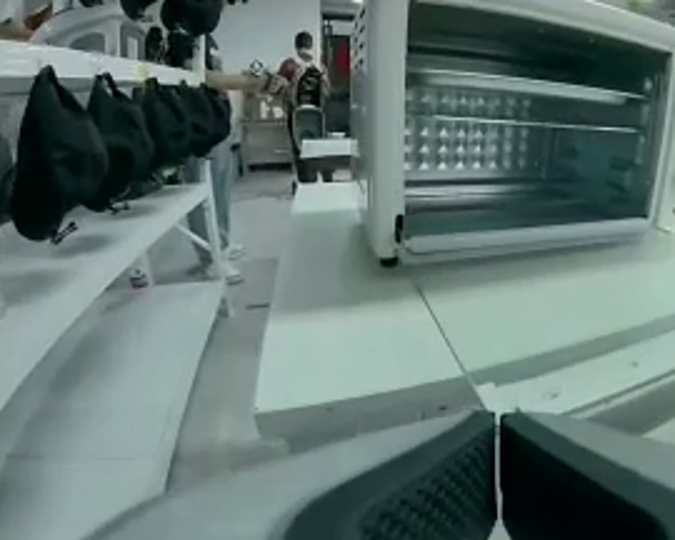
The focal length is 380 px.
### distance camera pixel (456,146)
Answer in centimeters. No need to be exact.
55cm

### distance camera pixel (226,116)
Answer in centimeters. No need to be exact.
147cm

### distance camera pixel (611,36)
Answer in centimeters. No need to be exact.
26cm

### distance camera pixel (318,351)
Answer in centimeters. No need to be exact.
26cm

### distance camera pixel (281,381)
Answer in centimeters. No need to be exact.
24cm

### distance camera pixel (396,168)
Answer in centimeters. No need to be exact.
32cm

### Depth of pixel (576,233) from the viewer? Answer in centimeters. No need to be exact.
34cm

